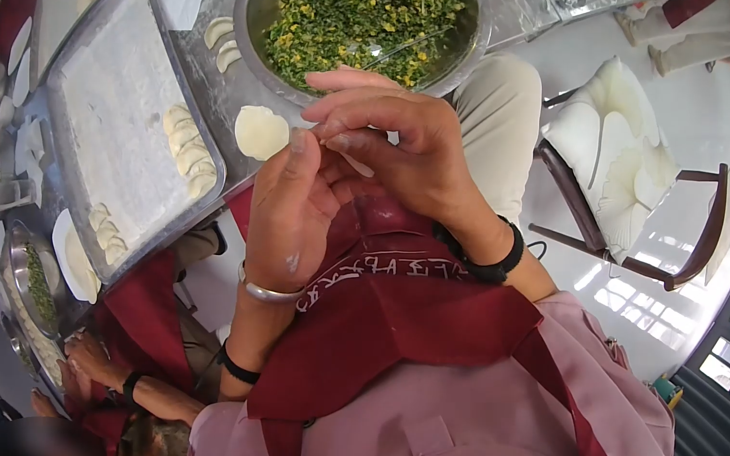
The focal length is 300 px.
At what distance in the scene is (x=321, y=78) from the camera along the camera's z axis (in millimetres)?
192

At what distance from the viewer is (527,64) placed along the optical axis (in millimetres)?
332

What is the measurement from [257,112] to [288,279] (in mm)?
247

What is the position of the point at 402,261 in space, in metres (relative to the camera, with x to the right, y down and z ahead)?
(0.042, 0.038, 0.333)

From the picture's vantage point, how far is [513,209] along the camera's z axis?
408 millimetres

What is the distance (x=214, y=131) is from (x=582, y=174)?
67.6 centimetres

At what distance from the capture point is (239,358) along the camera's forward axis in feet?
0.794

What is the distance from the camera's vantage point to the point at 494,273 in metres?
0.253

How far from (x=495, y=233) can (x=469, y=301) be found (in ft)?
0.202

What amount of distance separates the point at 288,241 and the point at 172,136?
28.9 cm

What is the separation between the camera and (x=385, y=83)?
19.4 centimetres

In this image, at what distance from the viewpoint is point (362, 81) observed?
193 millimetres

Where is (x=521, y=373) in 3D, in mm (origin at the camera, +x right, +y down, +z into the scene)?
(108, 103, 169)

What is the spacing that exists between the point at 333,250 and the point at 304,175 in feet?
0.831

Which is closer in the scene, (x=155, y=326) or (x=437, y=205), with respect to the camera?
(x=437, y=205)

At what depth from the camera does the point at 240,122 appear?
351mm

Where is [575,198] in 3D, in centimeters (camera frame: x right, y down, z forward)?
(48.0, -6.1, 55.4)

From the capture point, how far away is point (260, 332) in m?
0.234

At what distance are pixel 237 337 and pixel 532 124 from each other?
445 mm
